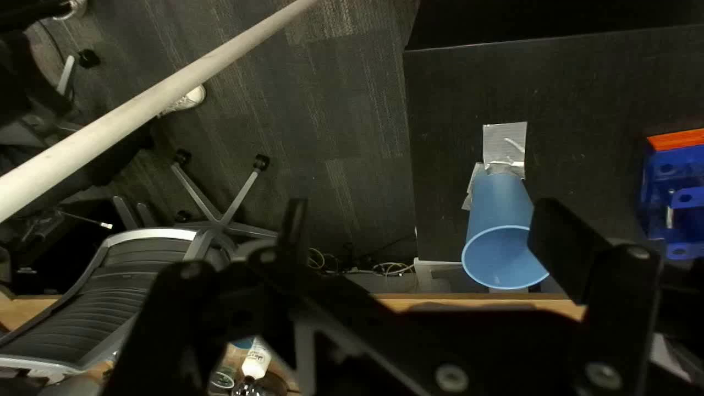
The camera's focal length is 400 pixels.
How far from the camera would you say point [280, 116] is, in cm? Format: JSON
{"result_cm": 156.7}
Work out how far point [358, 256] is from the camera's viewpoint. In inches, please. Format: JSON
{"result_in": 74.1}
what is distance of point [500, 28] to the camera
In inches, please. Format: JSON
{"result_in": 17.5}
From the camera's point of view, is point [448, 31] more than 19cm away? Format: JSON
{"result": true}
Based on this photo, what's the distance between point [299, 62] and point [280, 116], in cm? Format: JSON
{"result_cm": 23.5}
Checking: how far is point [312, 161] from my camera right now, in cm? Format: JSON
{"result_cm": 164.4}
